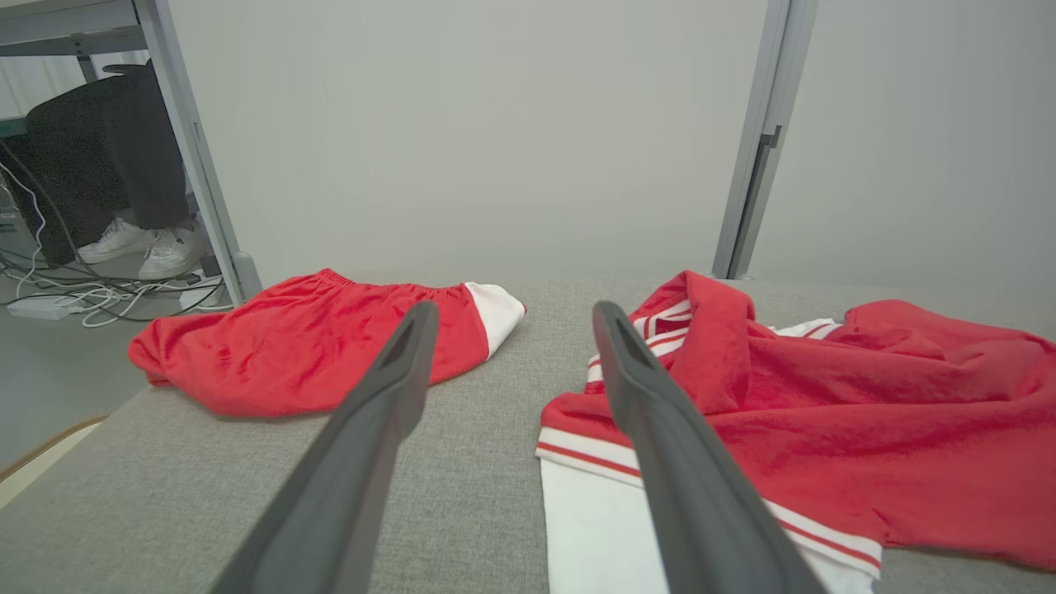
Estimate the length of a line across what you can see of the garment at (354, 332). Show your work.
Physical span: about 29.4 cm
Edges: (153, 384), (508, 293)
Span in the image = sqrt((508 - 153)^2 + (384 - 293)^2) = 366 px
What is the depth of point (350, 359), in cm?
30.3
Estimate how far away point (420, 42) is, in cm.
63.2
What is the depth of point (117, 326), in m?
1.038
